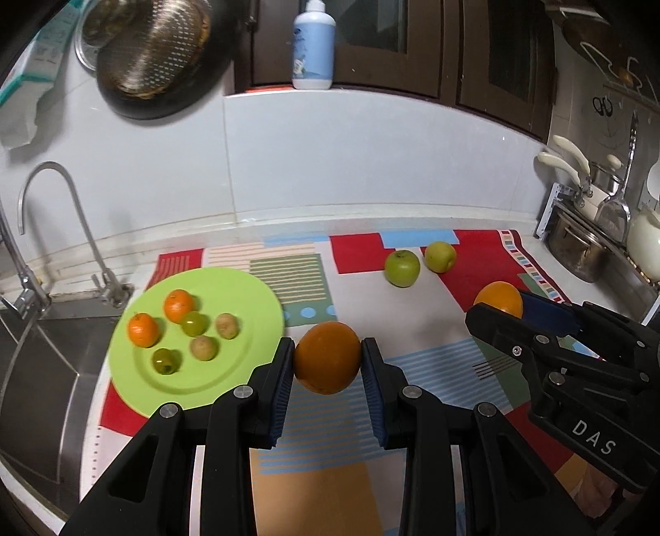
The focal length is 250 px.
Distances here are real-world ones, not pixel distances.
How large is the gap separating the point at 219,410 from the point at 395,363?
0.700ft

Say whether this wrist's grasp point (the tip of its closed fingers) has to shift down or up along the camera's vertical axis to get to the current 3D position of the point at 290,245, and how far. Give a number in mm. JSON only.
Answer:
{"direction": "up", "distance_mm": 89}

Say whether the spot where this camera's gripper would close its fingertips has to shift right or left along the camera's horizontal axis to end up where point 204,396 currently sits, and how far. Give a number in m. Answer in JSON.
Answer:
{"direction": "left", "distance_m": 0.113}

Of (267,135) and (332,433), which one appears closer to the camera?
(332,433)

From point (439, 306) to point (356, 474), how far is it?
0.760ft

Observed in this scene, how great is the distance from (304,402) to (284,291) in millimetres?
154

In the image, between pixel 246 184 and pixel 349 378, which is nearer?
pixel 349 378

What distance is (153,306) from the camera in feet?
0.906

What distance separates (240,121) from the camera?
0.288 metres

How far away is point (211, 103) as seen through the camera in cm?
25.9

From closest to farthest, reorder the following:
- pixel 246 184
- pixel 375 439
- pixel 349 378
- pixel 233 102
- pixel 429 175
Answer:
pixel 349 378, pixel 375 439, pixel 233 102, pixel 246 184, pixel 429 175

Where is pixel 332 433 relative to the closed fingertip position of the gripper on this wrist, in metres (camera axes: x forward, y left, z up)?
(0.059, -0.005, -0.097)

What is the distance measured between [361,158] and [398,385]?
1.171 feet

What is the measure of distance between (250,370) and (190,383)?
0.067 meters

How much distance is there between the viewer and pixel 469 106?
365mm

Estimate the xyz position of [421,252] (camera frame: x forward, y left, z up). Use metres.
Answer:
(0.405, -0.159, 0.047)

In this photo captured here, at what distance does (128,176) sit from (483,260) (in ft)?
2.042

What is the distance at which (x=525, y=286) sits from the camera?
0.347 meters

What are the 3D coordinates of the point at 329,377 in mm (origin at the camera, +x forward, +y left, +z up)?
(103, -1, -42)

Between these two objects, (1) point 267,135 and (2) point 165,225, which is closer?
(1) point 267,135

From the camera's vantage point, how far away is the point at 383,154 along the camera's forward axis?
0.358 metres

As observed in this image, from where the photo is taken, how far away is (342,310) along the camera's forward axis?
0.306 m

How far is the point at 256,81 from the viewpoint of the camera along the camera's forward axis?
11.88 inches

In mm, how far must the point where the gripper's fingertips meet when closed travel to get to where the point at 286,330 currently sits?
156

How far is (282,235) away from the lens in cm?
40.0

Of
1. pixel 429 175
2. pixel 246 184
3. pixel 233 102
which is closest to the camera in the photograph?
pixel 233 102

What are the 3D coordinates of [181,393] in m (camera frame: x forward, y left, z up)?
(0.198, 0.141, -0.110)
